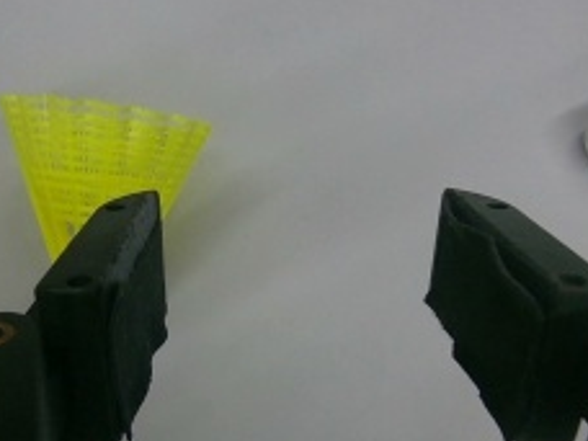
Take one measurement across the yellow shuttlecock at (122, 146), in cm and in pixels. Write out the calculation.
Actual size ≈ 5.2 cm
Edges: (26, 177), (201, 121)
Apparent size = √((201 - 26)² + (177 - 121)²) = 184 px
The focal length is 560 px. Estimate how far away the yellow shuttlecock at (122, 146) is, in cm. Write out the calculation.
Distance from the camera = focal length × actual size / apparent size = 560 × 5.2 / 184 = 15.8 cm
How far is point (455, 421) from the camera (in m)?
0.203
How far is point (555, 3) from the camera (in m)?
0.229
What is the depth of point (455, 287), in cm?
10.0
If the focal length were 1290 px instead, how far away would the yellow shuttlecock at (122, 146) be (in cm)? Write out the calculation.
Distance from the camera = focal length × actual size / apparent size = 1290 × 5.2 / 184 = 36.5 cm
